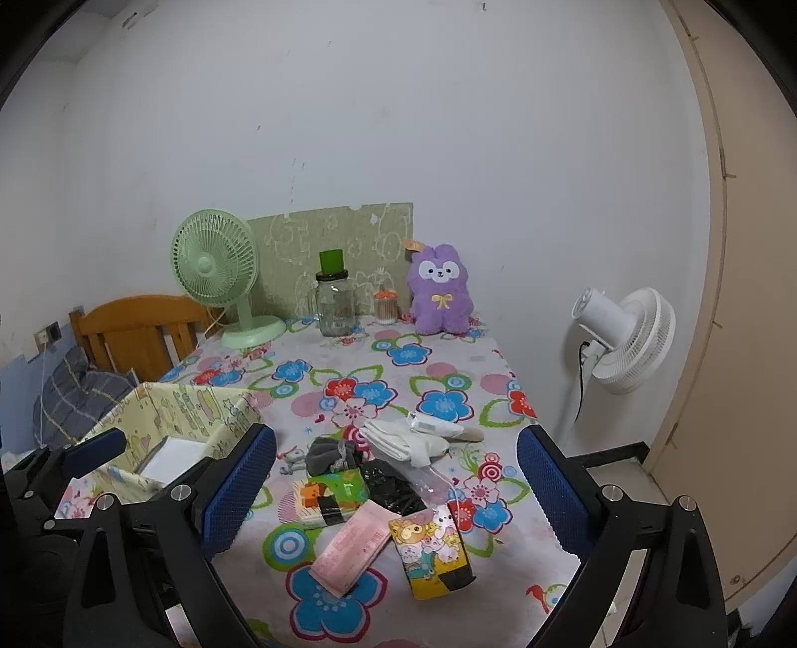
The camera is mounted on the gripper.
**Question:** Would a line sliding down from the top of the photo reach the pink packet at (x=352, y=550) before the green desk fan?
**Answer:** No

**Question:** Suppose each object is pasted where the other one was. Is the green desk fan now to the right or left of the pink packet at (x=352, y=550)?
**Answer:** Right

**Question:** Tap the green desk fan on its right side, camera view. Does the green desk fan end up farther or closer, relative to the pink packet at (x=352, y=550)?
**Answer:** Farther

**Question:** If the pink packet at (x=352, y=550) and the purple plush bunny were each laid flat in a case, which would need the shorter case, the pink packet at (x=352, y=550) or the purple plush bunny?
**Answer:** The pink packet

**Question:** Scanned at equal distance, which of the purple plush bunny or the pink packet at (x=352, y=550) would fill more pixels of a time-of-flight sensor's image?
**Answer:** The purple plush bunny

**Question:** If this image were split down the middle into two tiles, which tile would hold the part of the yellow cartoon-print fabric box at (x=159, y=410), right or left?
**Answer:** Left

